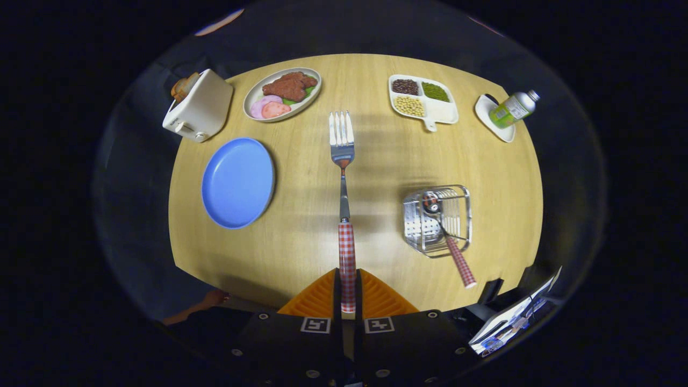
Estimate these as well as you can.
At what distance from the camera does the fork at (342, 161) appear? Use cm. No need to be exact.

16cm.

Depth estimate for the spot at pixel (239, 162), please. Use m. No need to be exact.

0.32m.

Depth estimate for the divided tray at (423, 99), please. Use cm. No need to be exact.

30cm.

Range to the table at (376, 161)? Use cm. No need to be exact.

31cm.

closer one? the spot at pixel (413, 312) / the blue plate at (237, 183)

The spot at pixel (413, 312).

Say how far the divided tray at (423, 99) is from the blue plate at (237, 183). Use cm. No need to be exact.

45cm.

